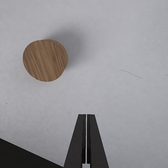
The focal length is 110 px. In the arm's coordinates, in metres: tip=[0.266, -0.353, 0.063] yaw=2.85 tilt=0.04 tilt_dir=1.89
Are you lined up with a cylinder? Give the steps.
Cylinder: pixel (45, 59)
Where the gripper would land: (85, 77)
Offset right in the image ≈ -0.054 m
Offset up in the image ≈ 0.036 m
Image right, in the arm's axes = (cos(yaw), sin(yaw)) = (cos(2.85), sin(2.85)) = (-0.958, 0.287)
Image up, in the arm's axes = (-sin(yaw), cos(yaw)) = (-0.287, -0.958)
Move = offset right * image right + offset up * image up = -0.054 * (-0.958, 0.287) + 0.036 * (-0.287, -0.958) = (0.041, -0.050) m
Goal = tip + move = (0.266, -0.353) + (0.041, -0.050) = (0.307, -0.403) m
Distance to move = sqrt(0.041^2 + (-0.050)^2) = 0.065 m
Lined up (within 0.02 m)? 0.065 >= 0.02, so no
